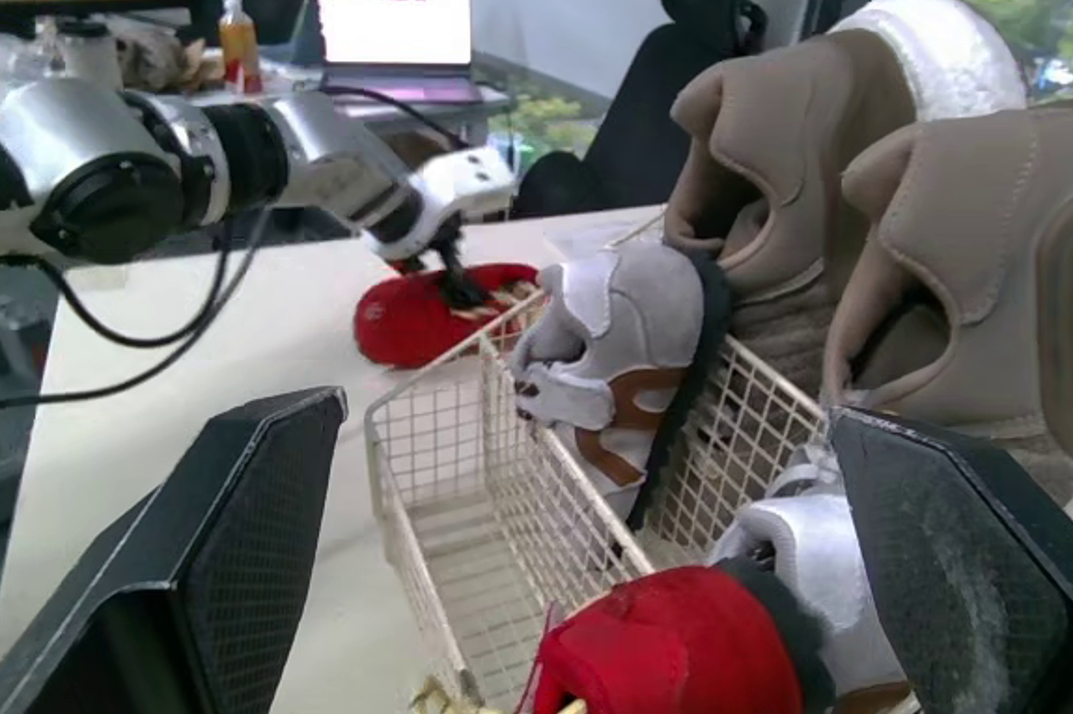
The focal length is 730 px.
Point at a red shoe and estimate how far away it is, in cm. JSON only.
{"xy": [678, 660], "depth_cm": 17.3}
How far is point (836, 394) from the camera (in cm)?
24.9
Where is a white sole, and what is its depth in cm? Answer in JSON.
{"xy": [960, 68], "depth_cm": 24.4}
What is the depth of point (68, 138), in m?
0.313
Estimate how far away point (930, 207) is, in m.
0.188
